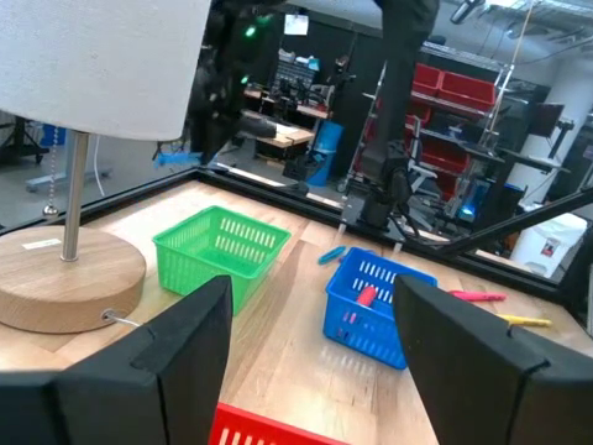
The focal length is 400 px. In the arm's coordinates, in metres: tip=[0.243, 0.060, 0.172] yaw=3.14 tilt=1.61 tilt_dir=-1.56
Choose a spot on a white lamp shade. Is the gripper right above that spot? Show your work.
White lamp shade: at (80, 63)
Spot straight below the gripper: below the image
Error right in the image: about -0.156 m
Error up in the image: about 0.183 m
Image right, in the arm's axes = (cos(yaw), sin(yaw)) = (cos(3.14), sin(3.14)) = (-1.000, 0.002)
Image up, in the arm's axes = (-sin(yaw), cos(yaw)) = (-0.002, -1.000)
Move = error right * image right + error up * image up = -0.156 * (-1.000, 0.002) + 0.183 * (-0.002, -1.000) = (0.156, -0.183) m
Target = tip + move = (0.243, 0.060) + (0.156, -0.183) = (0.399, -0.123) m
Length of the move = sqrt(0.156^2 + (-0.183)^2) = 0.240 m
Lined up (within 0.02 m)? 0.240 >= 0.02, so no
